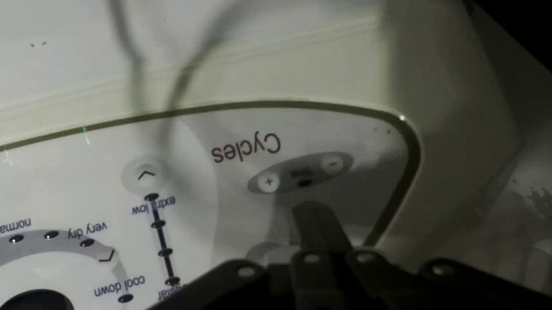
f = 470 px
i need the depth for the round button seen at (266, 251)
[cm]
20.6 cm.
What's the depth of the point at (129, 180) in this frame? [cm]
20.4 cm.
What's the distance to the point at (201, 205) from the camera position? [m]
0.206 m.
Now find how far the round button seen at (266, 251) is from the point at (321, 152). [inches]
2.1 in.
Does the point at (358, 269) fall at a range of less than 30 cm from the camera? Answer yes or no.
Yes.
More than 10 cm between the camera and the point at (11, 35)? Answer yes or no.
Yes.
